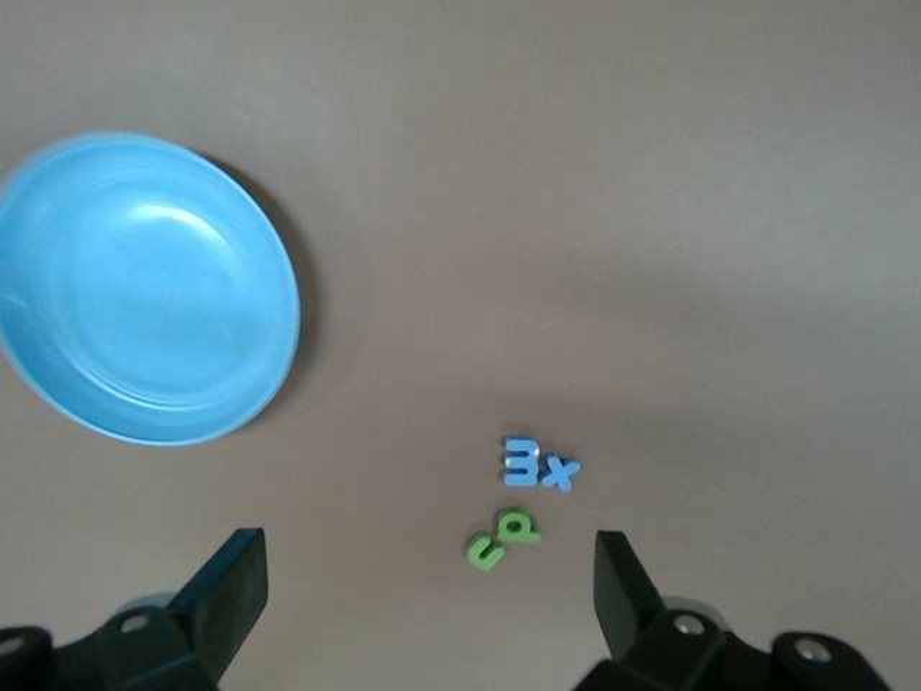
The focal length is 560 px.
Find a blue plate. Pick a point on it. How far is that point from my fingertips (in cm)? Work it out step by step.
Where the fingertips would meet: at (430, 562), depth ~ 16.4 cm
Blue plate: at (151, 310), depth ~ 37.4 cm
Forward = object depth - fingertip depth = 37.4 - 16.4 = 21.0 cm
Right of the fingertips ~ -20.1 cm
Down from the fingertips ~ -9.0 cm
Distance = sqrt(forward**2 + right**2 + down**2) = sqrt(21.0**2 + (-20.1)**2 + (-9.0)**2) = 30.4 cm
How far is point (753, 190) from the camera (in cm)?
36.1
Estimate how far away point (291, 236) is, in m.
0.367
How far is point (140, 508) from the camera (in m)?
0.419
